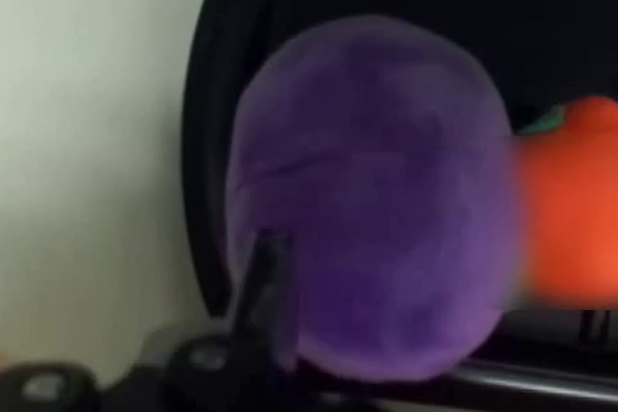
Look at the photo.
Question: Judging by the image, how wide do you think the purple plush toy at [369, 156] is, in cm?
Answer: 6.4 centimetres

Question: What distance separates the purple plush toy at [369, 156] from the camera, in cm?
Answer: 19.4 centimetres

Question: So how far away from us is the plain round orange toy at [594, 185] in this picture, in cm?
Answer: 23.3 centimetres

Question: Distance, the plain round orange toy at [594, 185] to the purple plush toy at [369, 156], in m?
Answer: 0.068 metres

